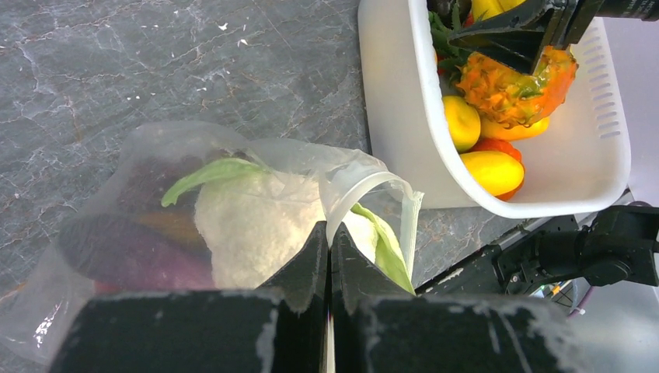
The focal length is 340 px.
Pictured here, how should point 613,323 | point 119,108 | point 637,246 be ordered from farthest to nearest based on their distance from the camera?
point 613,323 → point 637,246 → point 119,108

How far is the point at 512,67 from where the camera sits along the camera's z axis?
0.296 meters

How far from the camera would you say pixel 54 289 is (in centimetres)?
25.9

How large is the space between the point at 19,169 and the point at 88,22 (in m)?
0.143

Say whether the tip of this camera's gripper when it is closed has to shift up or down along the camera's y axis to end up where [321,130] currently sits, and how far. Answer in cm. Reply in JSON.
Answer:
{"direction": "up", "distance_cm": 8.4}

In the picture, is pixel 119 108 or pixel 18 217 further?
pixel 119 108

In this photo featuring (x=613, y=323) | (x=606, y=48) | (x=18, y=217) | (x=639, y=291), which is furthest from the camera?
(x=639, y=291)

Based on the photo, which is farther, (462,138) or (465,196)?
(462,138)

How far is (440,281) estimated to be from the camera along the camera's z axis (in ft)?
1.364

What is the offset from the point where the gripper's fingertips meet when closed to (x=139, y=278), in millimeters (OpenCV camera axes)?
(-157, 56, 121)

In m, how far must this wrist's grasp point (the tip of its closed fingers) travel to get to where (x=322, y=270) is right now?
0.055

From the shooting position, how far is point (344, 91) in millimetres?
405

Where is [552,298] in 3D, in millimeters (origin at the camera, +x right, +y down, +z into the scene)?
(324, 164, 494)

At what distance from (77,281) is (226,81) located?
8.72 inches

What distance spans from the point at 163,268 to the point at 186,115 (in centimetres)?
14.5

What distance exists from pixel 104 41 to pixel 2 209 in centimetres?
16.4

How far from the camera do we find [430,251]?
0.416 metres

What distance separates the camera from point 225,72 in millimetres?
347

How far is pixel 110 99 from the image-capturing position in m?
0.298

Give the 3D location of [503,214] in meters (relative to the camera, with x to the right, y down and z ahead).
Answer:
(0.141, 0.023, 0.278)

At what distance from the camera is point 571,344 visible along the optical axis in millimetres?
31

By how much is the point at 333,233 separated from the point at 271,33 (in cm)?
32.1

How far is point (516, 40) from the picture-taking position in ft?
0.877

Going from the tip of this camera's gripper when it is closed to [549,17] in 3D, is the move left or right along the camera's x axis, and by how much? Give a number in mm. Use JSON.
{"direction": "right", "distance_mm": 146}

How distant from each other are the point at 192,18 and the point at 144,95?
9.9 centimetres

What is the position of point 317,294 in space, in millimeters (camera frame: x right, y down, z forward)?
(-4, 25, 77)
